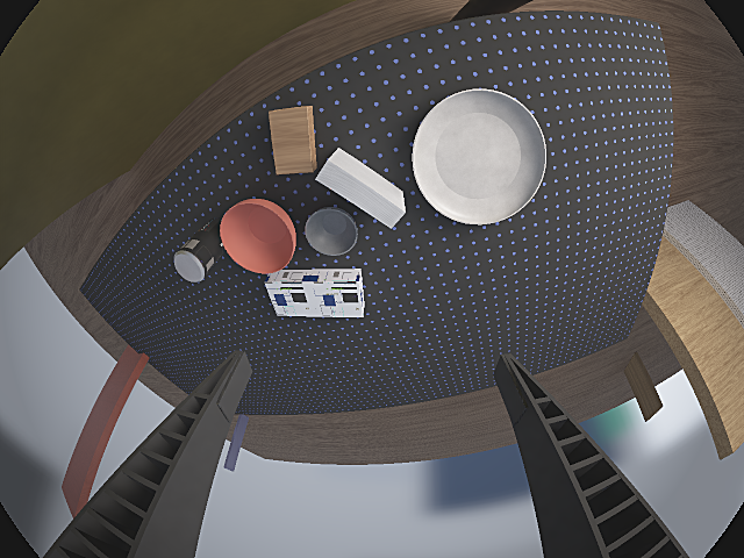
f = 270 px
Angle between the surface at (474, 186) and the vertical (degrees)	90°
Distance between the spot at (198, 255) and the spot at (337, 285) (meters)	0.250 m
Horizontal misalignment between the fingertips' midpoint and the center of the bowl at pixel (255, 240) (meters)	0.239 m
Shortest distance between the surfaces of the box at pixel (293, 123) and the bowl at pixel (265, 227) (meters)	0.045 m
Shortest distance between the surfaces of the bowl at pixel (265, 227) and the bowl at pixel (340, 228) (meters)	0.016 m
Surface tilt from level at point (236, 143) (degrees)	0°
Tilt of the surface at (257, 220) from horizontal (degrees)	0°
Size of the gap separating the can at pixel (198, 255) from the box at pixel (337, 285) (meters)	0.098 m
